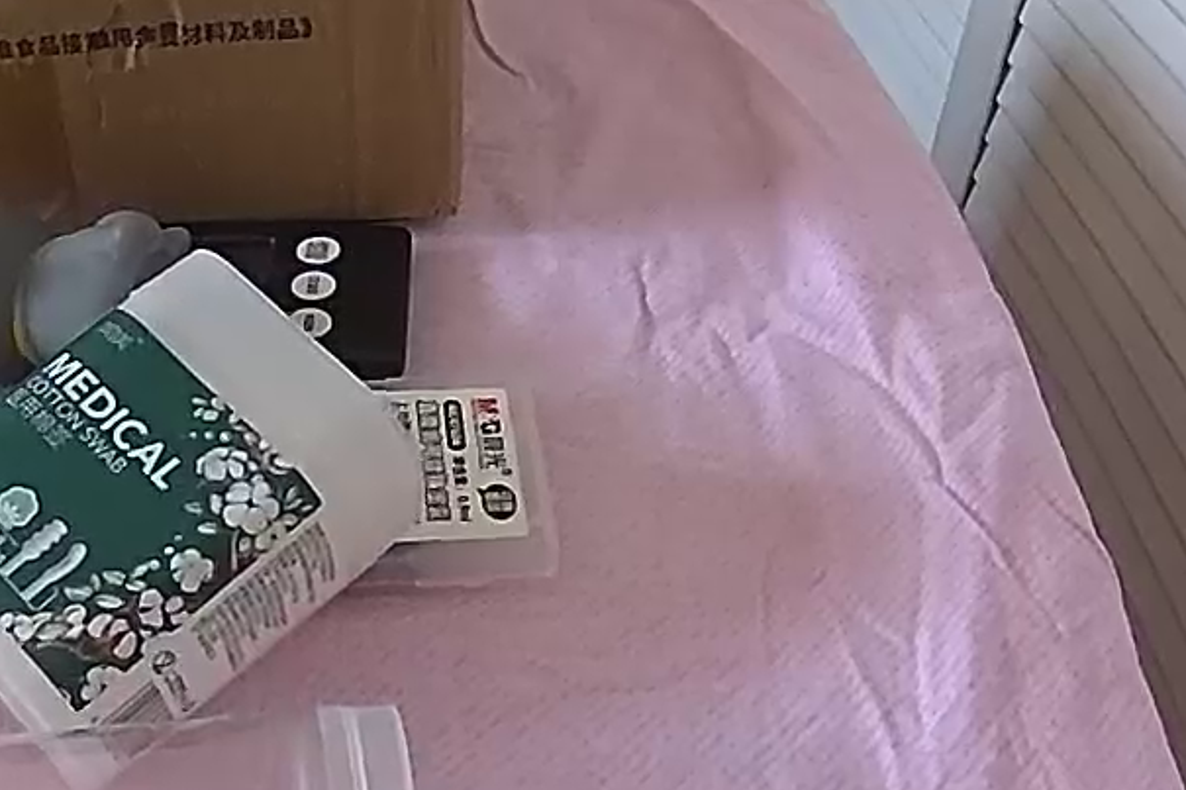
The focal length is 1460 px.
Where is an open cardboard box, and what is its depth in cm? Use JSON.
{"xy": [24, 106], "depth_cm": 33.3}
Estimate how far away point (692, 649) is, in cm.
28.3
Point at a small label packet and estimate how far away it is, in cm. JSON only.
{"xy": [481, 469], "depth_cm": 30.2}
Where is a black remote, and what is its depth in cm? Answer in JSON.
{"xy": [338, 283], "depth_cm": 34.7}
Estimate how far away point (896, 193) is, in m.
0.389
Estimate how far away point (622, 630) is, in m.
0.286
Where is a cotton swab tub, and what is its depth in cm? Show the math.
Pixel: (142, 516)
Edge pixels: (39, 372), (274, 648)
Size in pixels = √((274 − 39)² + (648 − 372)²) = 362 px
Real size ≈ 6.4 cm
Depth = focal length × real size / size in pixels = 1460 × 6.4 / 362 = 25.8 cm
